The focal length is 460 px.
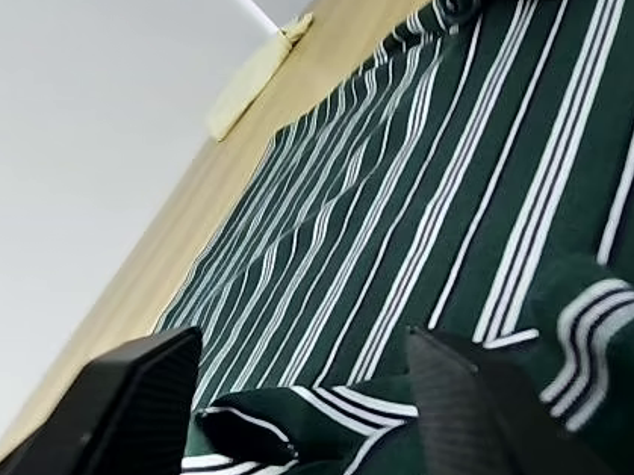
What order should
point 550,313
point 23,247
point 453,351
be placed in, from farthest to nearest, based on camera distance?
point 23,247, point 550,313, point 453,351

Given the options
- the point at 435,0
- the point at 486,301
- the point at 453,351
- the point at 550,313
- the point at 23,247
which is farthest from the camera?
the point at 23,247

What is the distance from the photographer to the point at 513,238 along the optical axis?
143 millimetres

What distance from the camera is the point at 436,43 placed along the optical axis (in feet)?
0.913

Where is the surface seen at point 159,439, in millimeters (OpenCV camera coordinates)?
(-26, 33, 72)

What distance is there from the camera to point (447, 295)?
149 millimetres

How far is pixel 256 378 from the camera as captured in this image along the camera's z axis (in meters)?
0.210

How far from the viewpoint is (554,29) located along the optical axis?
0.191 meters

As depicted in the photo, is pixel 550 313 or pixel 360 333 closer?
pixel 550 313

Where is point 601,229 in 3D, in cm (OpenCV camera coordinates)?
(7.2, -0.2, 12.2)

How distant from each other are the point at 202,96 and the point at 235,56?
101mm

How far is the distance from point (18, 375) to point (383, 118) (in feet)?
1.928

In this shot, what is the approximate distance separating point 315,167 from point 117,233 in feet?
1.531

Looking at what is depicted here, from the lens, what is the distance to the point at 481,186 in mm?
169

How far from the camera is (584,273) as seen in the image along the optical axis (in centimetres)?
10.4

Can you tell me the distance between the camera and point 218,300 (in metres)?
0.317

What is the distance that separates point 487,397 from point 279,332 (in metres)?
0.162

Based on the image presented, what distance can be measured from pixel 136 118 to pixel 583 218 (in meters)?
0.710

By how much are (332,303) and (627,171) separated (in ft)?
0.374

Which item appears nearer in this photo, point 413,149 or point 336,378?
point 336,378

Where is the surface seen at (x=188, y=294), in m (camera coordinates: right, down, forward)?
(-0.111, 0.049, 0.387)

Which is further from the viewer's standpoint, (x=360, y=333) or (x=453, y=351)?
(x=360, y=333)

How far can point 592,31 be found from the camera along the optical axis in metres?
0.173
